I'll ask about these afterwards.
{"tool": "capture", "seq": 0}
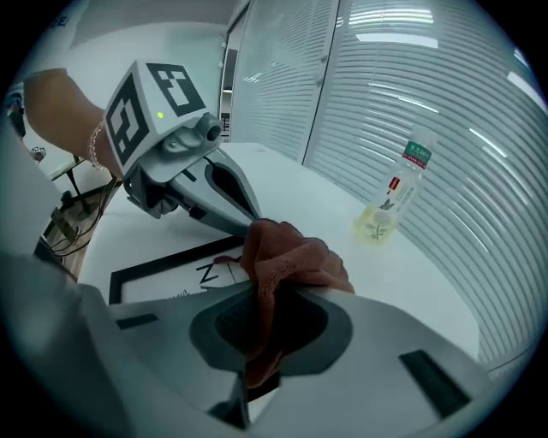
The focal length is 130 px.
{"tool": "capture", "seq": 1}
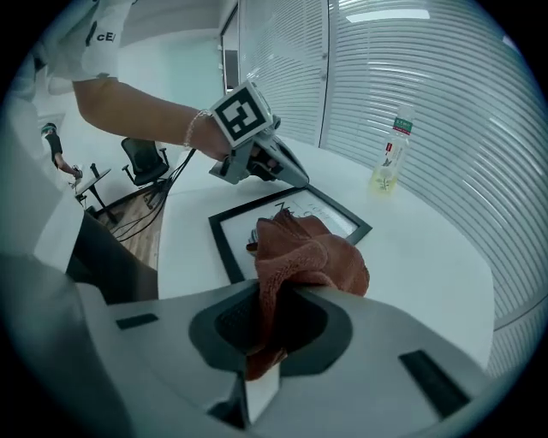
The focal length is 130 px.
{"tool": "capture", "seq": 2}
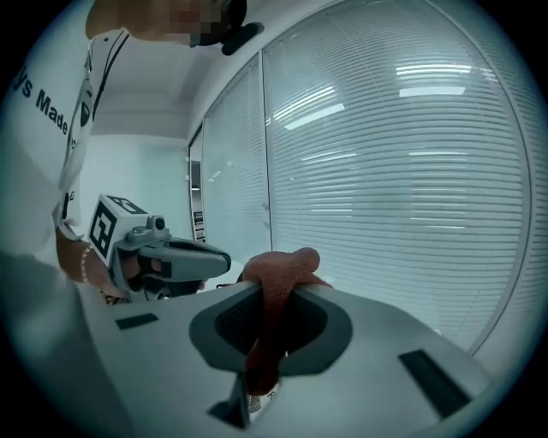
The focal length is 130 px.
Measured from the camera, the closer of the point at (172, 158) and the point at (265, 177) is the point at (265, 177).
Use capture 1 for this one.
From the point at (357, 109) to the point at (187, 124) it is 53.7 cm.
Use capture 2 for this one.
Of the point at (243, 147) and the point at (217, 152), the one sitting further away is the point at (217, 152).
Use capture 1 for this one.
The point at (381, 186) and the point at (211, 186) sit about 41.5 cm from each other.
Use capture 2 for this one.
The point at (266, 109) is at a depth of 61.1 cm.
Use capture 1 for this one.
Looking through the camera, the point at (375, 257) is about 15.0 cm away.
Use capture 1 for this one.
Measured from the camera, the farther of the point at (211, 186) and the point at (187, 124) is the point at (211, 186).
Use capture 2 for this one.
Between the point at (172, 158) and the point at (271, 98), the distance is 202.6 cm.
